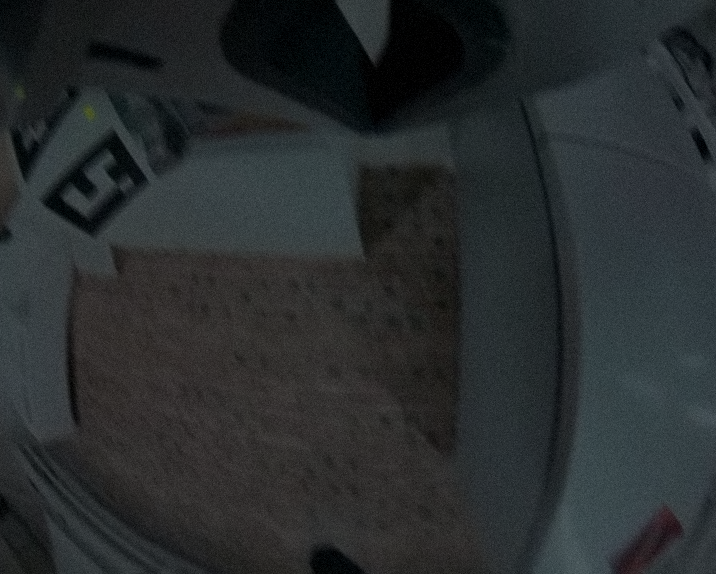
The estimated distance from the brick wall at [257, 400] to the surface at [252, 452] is 233 mm.
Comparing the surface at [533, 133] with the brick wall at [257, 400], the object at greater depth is the brick wall at [257, 400].
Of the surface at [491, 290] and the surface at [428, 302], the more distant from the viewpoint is the surface at [428, 302].
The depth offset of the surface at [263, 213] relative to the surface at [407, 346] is -309 mm.
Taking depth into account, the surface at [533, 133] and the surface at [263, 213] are 562 mm apart.
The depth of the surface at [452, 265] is 836 mm.
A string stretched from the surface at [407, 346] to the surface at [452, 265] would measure 333 mm.
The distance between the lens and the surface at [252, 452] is 855 mm.
